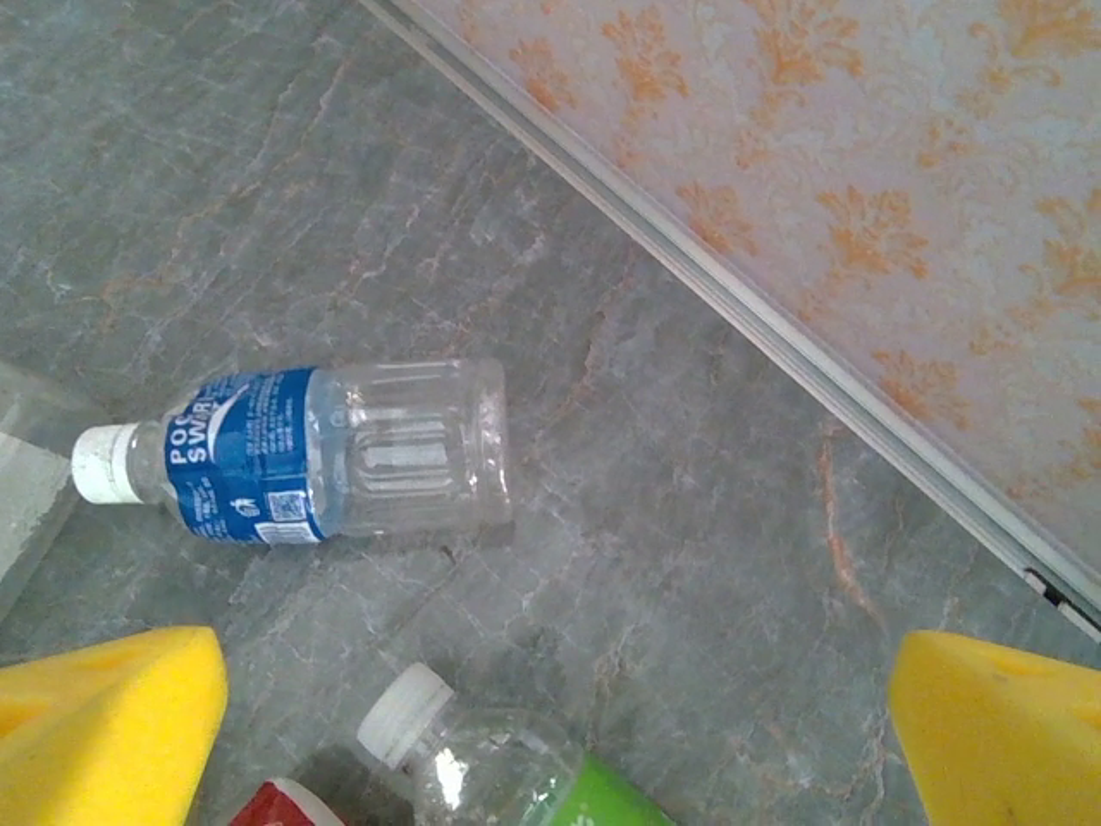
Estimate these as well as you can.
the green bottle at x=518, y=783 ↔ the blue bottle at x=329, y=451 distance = 12.7 cm
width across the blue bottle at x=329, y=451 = 6.5 cm
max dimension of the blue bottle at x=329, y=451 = 15.9 cm
